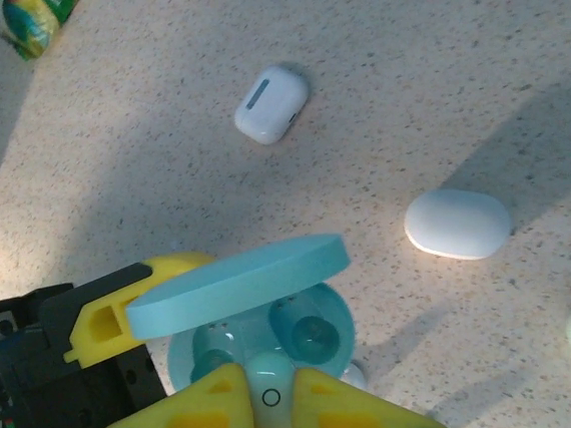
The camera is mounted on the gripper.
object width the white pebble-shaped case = 1.6 in
